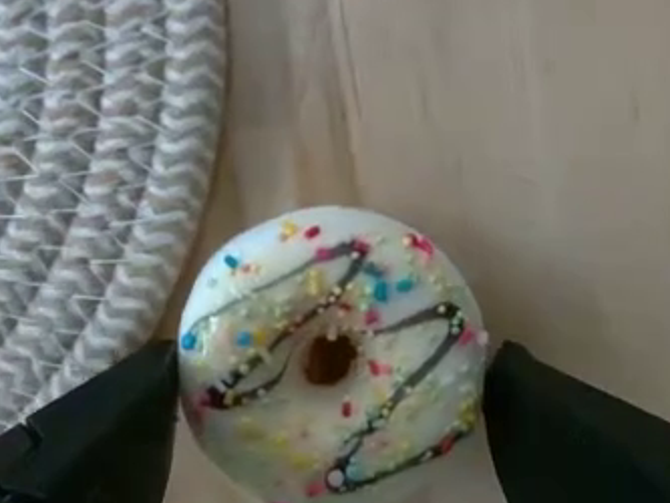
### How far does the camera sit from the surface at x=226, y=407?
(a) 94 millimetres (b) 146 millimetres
a

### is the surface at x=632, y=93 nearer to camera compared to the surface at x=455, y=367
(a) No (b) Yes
a

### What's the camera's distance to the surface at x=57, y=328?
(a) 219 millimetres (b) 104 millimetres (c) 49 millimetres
b

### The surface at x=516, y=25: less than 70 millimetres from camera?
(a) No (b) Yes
a

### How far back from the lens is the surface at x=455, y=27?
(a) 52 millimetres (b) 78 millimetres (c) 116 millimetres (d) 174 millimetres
c

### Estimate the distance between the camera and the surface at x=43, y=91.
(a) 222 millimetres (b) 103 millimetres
b

